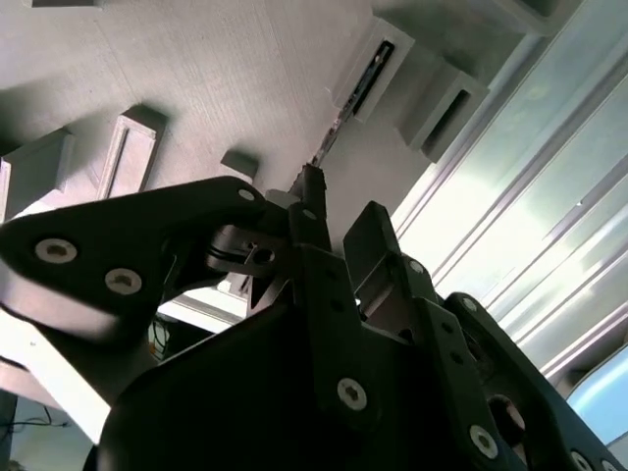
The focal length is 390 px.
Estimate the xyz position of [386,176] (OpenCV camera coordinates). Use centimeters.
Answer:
(3.6, -2.8, 19.2)

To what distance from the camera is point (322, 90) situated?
0.172 metres

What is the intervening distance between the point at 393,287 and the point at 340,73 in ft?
0.323

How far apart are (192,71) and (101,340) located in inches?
5.31

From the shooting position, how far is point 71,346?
0.067 m

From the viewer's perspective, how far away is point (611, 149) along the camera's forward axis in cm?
18.8

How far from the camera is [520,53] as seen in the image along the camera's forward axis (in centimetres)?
16.7

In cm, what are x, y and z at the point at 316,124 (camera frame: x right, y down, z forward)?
(0.2, -5.0, 17.9)

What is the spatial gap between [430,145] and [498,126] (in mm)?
47

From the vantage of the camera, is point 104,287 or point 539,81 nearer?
point 104,287

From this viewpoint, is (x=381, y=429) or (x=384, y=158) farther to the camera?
(x=384, y=158)

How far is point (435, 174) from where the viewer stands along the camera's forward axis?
19.7 cm

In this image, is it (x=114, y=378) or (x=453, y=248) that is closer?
(x=114, y=378)

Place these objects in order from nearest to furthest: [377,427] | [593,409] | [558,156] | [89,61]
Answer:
[377,427] < [89,61] < [558,156] < [593,409]

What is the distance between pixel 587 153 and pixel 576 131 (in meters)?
0.014

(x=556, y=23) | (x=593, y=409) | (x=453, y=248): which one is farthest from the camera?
(x=593, y=409)

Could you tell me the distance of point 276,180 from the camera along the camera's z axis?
0.195 m

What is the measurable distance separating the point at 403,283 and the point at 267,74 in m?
0.109

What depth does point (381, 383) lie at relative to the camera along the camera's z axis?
0.078 meters

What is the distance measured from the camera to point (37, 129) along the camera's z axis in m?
0.185

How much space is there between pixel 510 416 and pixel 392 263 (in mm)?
53

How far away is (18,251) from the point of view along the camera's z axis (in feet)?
0.216

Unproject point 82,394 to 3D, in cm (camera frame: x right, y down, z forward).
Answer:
(-3.9, 2.7, 6.5)
